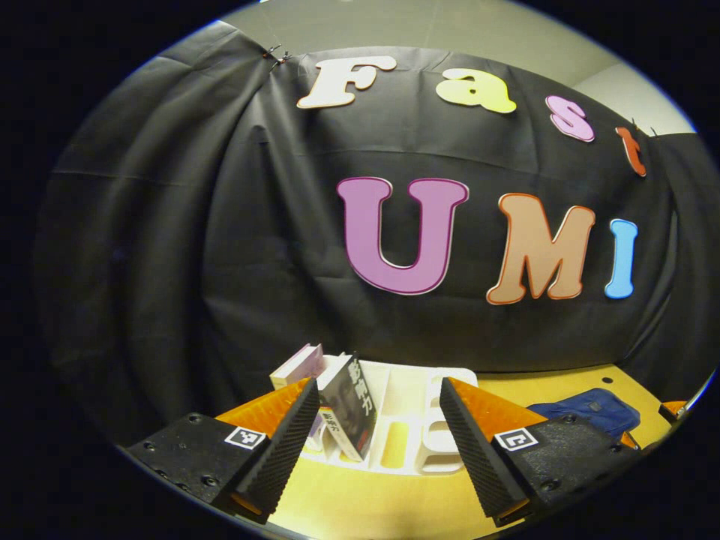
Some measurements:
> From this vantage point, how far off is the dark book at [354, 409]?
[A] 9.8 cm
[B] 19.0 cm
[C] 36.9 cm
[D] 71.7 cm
[C] 36.9 cm
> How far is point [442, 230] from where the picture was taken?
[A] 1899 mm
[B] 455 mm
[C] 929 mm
[B] 455 mm
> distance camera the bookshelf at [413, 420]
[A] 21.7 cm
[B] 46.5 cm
[B] 46.5 cm
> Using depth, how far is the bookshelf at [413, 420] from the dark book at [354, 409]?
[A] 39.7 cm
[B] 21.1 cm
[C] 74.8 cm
[B] 21.1 cm
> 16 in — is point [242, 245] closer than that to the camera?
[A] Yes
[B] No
[B] No
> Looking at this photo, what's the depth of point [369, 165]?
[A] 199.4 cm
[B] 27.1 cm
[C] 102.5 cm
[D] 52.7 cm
[D] 52.7 cm
